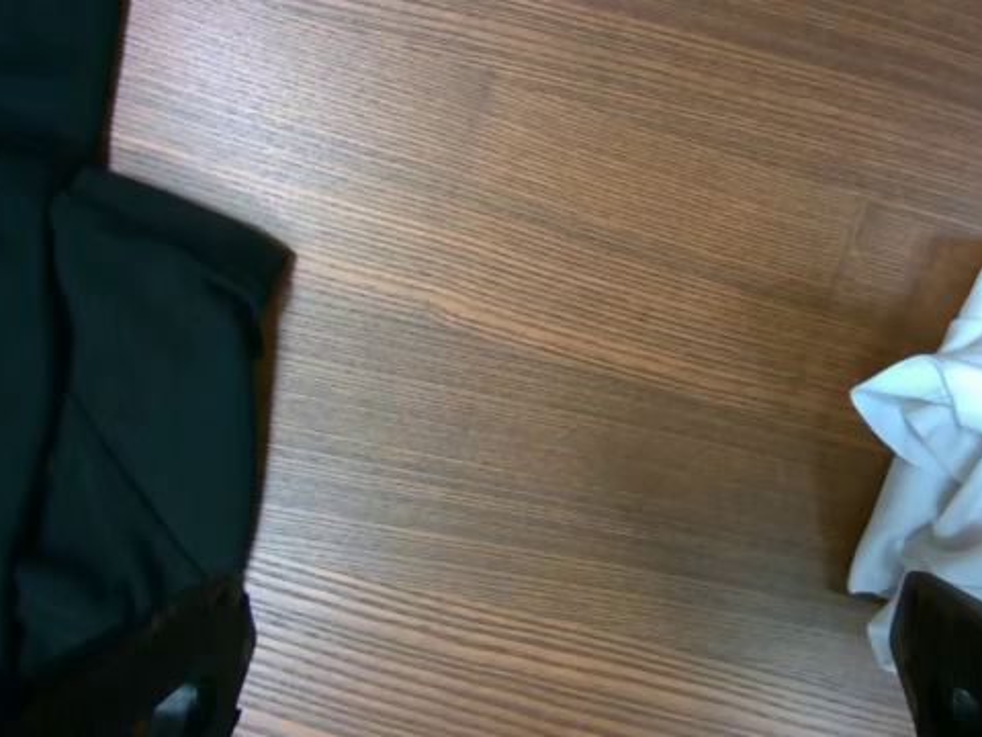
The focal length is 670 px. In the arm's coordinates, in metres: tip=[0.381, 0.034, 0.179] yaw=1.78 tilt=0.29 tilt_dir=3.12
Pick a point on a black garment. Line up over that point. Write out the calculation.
Black garment: at (97, 287)
Where the gripper would land: (545, 372)
Error right in the image ≈ -0.168 m
Error up in the image ≈ 0.037 m
Image right, in the arm's axes = (cos(yaw), sin(yaw)) = (cos(1.78), sin(1.78)) = (-0.208, 0.978)
Image up, in the arm's axes = (-sin(yaw), cos(yaw)) = (-0.978, -0.208)
Move = error right × image right + error up × image up = -0.168 × (-0.208, 0.978) + 0.037 × (-0.978, -0.208) = (-0.001, -0.172) m
Target = tip + move = (0.381, 0.034) + (-0.001, -0.172) = (0.380, -0.138) m
Distance to move = √((-0.001)² + (-0.172)²) = 0.172 m
Lined up before moving (within 0.02 m)? 0.172 ≥ 0.02, so no
